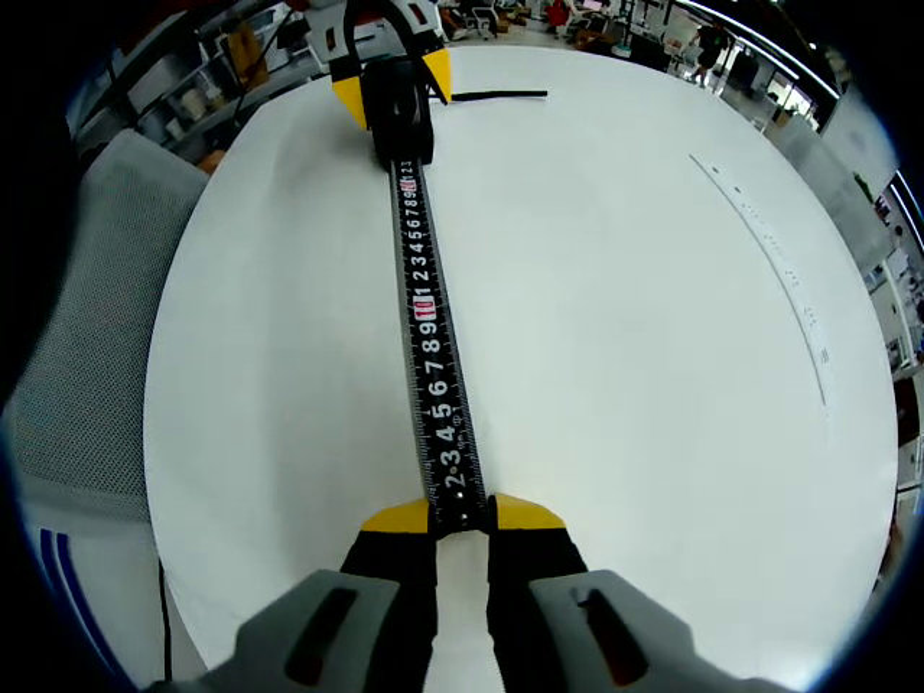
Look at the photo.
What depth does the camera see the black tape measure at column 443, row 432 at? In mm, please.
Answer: 121 mm
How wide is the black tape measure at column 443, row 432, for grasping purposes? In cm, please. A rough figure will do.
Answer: 2 cm
